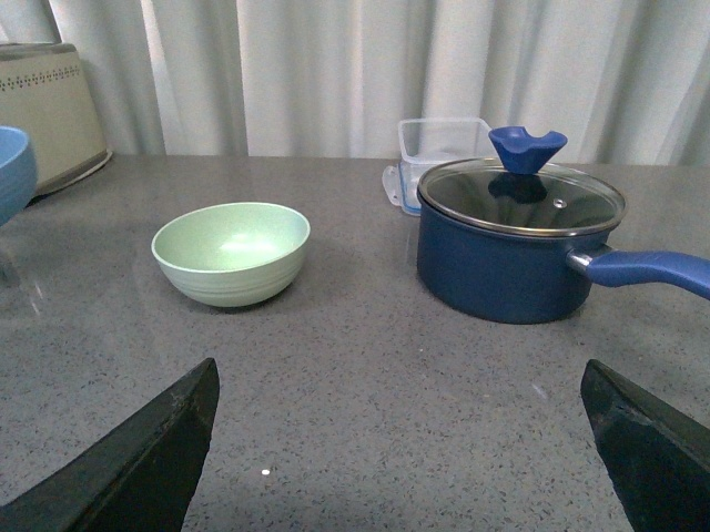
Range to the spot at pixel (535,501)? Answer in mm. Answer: 237 millimetres
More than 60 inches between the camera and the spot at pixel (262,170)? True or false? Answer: false
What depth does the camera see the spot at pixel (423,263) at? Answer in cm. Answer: 41.3 centimetres
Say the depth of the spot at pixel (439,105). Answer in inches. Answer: 28.1 inches
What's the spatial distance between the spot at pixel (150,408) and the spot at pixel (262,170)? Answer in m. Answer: 0.672 metres
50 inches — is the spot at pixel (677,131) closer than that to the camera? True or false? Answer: true
